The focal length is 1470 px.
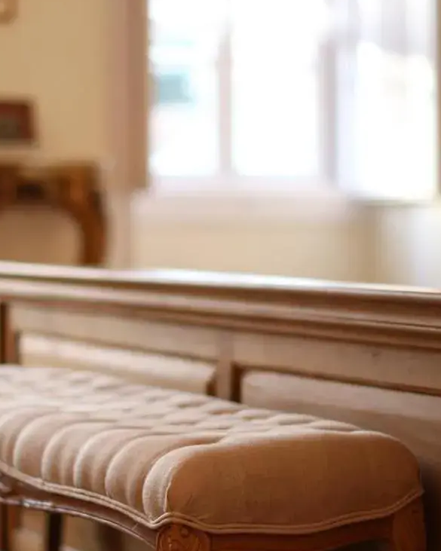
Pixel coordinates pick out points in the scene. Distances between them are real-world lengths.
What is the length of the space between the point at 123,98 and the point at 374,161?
113cm

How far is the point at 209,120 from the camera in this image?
6.24 metres

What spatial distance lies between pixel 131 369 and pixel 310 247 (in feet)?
11.3

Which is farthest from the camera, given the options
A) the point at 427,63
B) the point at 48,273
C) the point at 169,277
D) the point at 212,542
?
the point at 427,63

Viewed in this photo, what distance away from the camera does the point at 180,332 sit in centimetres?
276

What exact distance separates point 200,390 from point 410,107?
357cm

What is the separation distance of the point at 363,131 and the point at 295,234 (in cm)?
52

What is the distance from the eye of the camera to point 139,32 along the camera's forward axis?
578 centimetres

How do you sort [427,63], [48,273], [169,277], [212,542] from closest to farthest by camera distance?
[212,542] < [169,277] < [48,273] < [427,63]

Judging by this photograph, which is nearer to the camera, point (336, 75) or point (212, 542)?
point (212, 542)

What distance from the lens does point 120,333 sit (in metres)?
3.03

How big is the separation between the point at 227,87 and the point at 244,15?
1.04ft

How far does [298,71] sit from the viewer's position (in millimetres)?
6434

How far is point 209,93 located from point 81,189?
1314 millimetres

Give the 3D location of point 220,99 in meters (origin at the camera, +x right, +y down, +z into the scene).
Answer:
(0.00, -0.75, 6.26)

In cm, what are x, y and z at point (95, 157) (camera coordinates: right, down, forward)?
(-49, -46, 575)

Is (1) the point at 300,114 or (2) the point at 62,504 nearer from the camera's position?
(2) the point at 62,504

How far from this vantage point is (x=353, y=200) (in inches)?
251

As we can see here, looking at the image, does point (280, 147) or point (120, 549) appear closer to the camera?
point (120, 549)

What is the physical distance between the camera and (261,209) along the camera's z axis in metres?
6.19

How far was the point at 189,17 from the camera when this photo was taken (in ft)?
20.2

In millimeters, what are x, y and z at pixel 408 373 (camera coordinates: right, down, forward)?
(271, 142, 2132)

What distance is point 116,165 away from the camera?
5.78 meters
